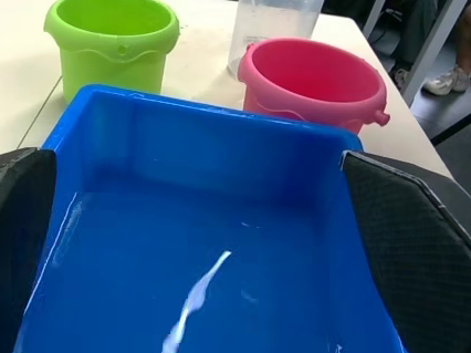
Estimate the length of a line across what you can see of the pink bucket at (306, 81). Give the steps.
True size ≈ 10.6 cm
Edge pixels: (239, 68), (386, 97)
Size in the image = √((386 − 239)² + (97 − 68)²) = 150 px
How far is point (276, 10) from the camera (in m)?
0.448
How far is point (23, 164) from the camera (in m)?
0.080
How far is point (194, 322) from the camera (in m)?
0.230
